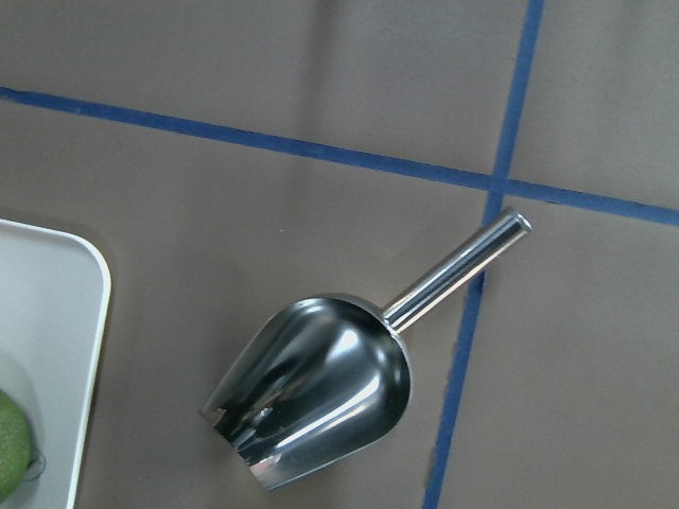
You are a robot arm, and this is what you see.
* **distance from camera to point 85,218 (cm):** 34.2
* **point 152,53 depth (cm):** 33.3
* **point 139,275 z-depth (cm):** 34.1
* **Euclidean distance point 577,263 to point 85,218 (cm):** 33.3
